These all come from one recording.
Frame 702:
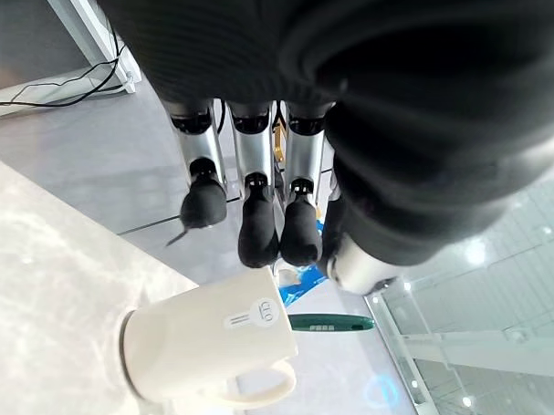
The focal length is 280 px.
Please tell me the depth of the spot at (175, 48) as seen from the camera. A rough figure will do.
66 millimetres
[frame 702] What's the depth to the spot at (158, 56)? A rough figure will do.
71 millimetres
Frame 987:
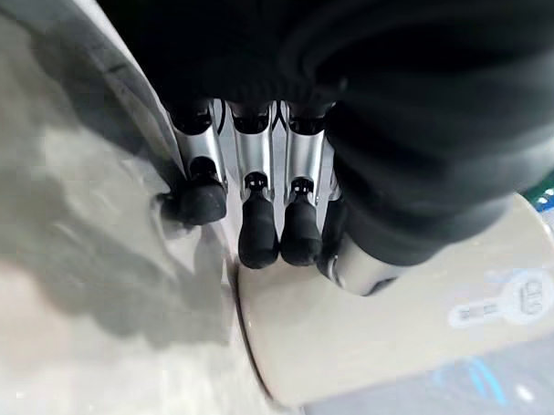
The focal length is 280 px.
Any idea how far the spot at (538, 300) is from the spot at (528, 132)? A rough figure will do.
127 millimetres
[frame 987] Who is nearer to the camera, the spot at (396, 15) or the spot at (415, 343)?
The spot at (396, 15)
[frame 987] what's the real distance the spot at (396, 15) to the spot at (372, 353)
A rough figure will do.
133 millimetres
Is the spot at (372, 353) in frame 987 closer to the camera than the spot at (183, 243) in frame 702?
Yes
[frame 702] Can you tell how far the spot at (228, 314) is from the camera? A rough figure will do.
219 millimetres
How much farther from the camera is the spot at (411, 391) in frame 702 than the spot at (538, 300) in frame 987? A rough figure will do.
385 millimetres
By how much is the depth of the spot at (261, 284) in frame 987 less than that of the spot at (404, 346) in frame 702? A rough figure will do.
392 millimetres
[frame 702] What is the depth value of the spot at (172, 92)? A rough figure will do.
88 millimetres
